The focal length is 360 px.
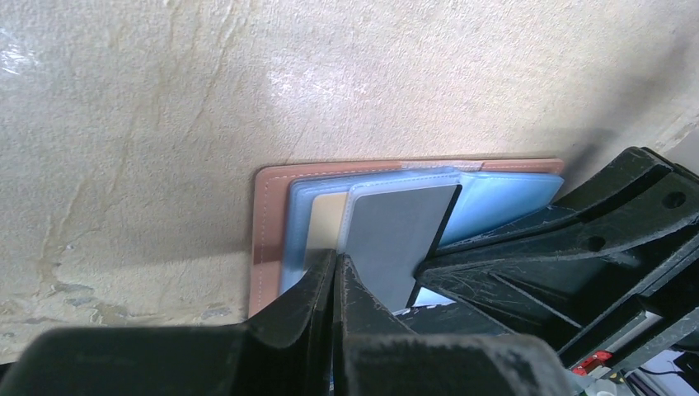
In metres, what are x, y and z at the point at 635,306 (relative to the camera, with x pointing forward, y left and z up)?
(0.152, -0.122, -0.046)

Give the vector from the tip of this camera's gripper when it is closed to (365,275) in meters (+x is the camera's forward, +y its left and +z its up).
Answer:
(0.024, -0.013, -0.012)

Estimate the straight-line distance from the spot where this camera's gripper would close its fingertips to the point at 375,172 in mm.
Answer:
40

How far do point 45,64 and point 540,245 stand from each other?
0.187 m

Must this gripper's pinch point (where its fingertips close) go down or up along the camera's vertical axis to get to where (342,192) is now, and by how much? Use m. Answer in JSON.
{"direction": "up", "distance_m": 0.028}

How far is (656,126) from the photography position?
0.698ft

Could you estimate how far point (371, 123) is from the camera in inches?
5.07

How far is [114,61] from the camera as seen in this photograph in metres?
0.087

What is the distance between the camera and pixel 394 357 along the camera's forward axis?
1.24 inches

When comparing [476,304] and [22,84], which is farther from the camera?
[476,304]

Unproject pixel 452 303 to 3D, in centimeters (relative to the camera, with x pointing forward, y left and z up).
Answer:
(24.4, -6.7, -7.0)

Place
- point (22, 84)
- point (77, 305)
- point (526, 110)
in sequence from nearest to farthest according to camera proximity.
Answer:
1. point (22, 84)
2. point (77, 305)
3. point (526, 110)

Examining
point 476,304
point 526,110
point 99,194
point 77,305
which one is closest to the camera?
point 99,194

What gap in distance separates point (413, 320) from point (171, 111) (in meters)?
0.193

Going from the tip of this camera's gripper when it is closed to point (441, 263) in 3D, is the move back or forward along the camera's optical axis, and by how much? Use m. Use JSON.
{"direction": "forward", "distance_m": 0.030}

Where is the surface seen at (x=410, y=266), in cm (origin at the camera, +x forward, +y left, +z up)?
(18.3, -2.9, -3.4)

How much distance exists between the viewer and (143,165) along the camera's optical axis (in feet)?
0.345

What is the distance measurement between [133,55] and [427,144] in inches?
4.12

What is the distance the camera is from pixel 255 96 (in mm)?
106

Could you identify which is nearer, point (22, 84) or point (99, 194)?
point (22, 84)

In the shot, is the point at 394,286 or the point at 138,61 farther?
the point at 394,286

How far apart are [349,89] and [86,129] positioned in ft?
0.249

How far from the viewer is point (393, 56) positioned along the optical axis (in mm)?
116

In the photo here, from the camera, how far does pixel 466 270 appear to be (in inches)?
6.98

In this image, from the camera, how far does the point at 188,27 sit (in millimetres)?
89

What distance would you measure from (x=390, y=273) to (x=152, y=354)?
0.154 meters
